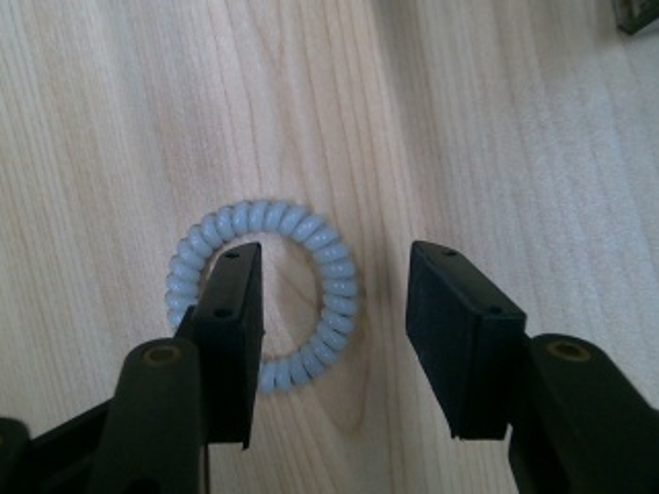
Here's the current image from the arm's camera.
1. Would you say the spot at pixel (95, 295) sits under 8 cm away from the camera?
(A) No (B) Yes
(A)
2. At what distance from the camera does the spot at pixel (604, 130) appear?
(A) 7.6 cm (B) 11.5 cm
(B)
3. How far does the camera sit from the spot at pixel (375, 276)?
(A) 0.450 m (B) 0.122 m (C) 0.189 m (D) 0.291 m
(B)
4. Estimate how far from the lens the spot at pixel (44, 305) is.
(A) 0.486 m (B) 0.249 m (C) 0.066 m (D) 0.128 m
(D)
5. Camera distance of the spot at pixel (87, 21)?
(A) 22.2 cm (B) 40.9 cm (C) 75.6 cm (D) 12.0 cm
(D)
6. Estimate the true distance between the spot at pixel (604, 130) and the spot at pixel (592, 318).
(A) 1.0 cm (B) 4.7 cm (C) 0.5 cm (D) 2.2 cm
(B)
